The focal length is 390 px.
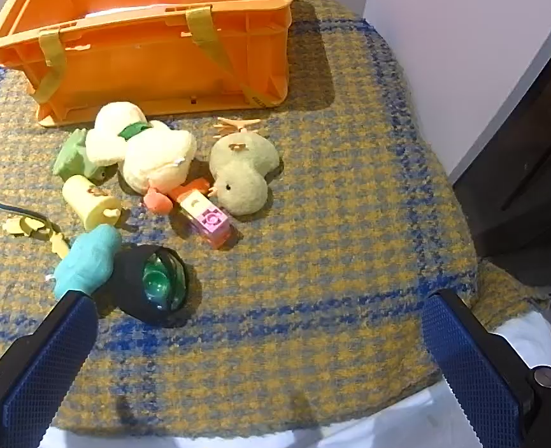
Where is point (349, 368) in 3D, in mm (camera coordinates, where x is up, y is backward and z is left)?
(-120, -303, -62)

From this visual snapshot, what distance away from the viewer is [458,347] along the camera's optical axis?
92mm

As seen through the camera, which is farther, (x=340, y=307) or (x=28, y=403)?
(x=340, y=307)

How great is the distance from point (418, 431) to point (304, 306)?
0.158m

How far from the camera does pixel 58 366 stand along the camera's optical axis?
0.274ft

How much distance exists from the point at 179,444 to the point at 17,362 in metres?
0.261

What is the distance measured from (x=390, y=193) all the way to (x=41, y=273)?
0.331 m

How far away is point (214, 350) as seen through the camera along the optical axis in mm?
301

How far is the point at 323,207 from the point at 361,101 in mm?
128

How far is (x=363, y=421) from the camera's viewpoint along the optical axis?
298mm

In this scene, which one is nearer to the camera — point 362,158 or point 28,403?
point 28,403

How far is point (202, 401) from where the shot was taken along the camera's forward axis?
289mm

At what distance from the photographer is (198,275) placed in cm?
32.4

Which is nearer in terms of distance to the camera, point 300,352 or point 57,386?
point 57,386

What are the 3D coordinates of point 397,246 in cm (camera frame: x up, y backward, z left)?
(-2.3, -33.8, -11.0)

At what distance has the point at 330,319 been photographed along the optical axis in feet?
1.040

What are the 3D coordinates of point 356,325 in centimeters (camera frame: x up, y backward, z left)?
(-8.6, -31.6, -6.8)

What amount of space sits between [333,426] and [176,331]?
15.4 cm

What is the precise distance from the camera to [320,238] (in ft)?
1.129

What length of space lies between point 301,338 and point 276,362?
0.028 m

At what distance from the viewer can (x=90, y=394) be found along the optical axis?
10.98 inches
